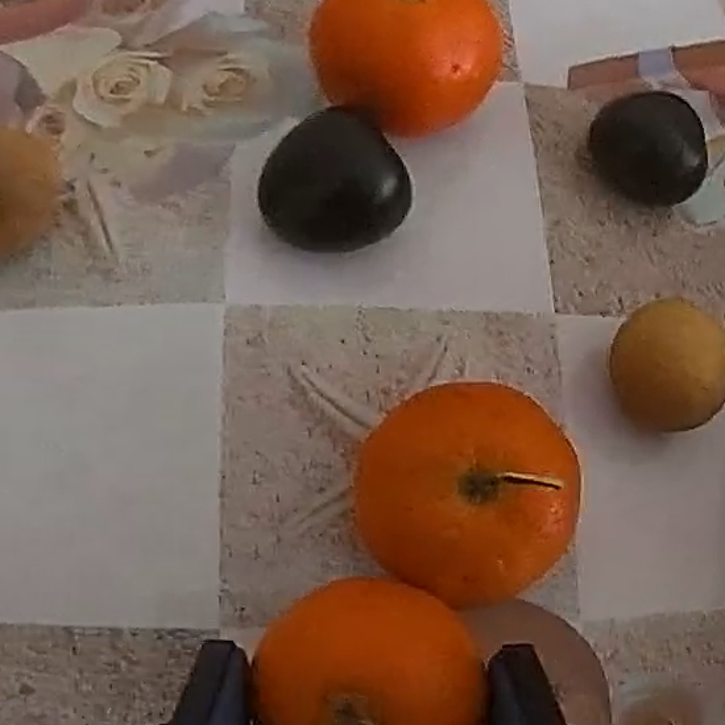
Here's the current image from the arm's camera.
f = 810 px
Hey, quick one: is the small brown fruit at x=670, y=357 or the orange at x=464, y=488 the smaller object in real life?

small brown fruit

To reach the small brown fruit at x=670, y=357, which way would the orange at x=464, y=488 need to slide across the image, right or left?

right

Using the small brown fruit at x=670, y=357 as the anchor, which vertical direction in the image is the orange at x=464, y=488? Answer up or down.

down

